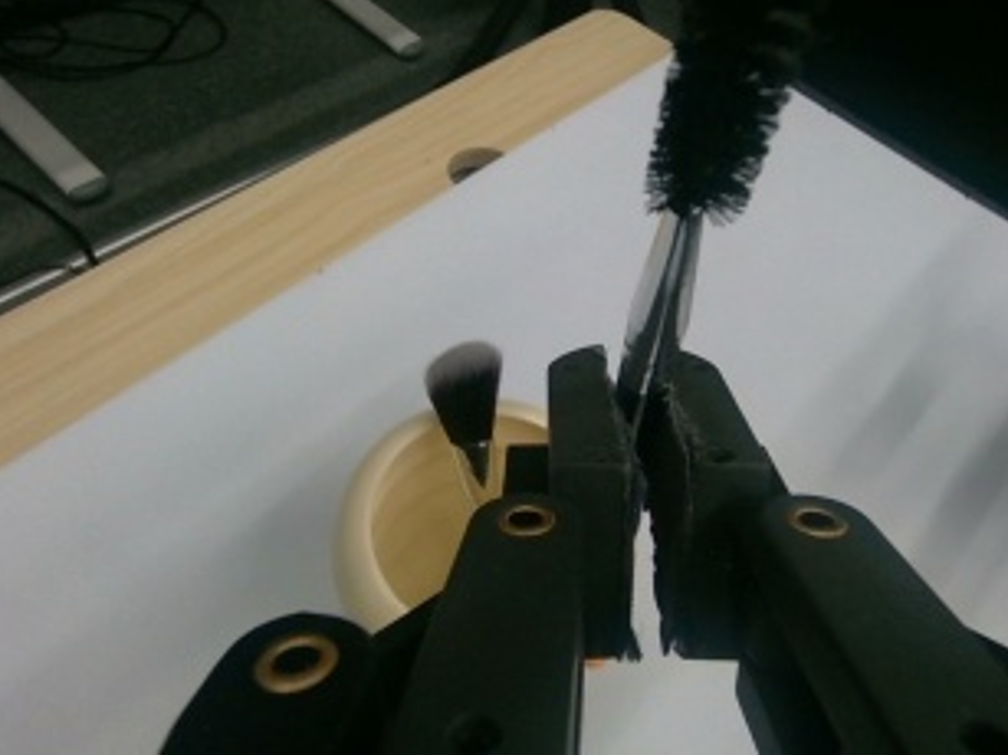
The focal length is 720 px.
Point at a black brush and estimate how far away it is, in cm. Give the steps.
Pixel: (464, 369)
Edges: (434, 409), (493, 416)
Size in the image = sqrt((493 - 434)^2 + (416 - 409)^2) = 59 px
True size ≈ 2.0 cm
Distance = focal length * true size / size in the image = 720 * 2.0 / 59 = 24.4 cm
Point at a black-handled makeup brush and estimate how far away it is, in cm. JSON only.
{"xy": [750, 8], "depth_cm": 7.5}
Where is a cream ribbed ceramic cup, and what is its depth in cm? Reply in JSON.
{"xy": [408, 507], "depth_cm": 27.5}
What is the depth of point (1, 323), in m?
0.375
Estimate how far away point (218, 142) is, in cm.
136.1
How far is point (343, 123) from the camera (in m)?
1.445
